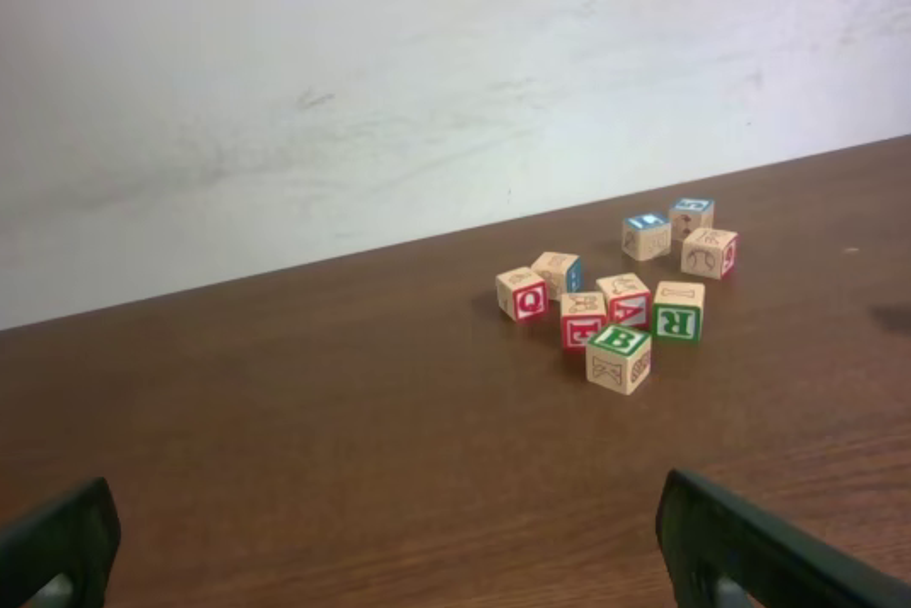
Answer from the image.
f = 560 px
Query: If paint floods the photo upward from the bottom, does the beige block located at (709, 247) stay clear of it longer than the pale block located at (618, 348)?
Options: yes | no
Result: yes
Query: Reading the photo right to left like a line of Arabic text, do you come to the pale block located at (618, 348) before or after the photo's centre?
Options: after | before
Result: before
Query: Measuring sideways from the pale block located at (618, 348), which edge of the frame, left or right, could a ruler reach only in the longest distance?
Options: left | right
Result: left
